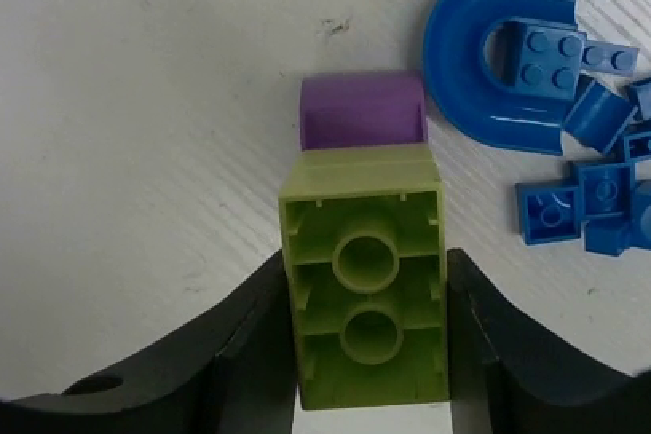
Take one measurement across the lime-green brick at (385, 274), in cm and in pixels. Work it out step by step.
True span ≈ 3.1 cm
Opposite edges: (289, 281), (445, 271)
Span in pixels = √((445 − 289)² + (281 − 271)²) = 156 px
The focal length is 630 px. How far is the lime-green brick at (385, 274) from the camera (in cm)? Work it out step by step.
Depth = focal length × true span ÷ span in pixels = 630 × 3.1 ÷ 156 = 12.5 cm
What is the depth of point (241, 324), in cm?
9.6
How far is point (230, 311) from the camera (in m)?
0.102
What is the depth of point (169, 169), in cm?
18.0
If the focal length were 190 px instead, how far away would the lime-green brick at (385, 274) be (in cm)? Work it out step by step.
Depth = focal length × true span ÷ span in pixels = 190 × 3.1 ÷ 156 = 3.8 cm
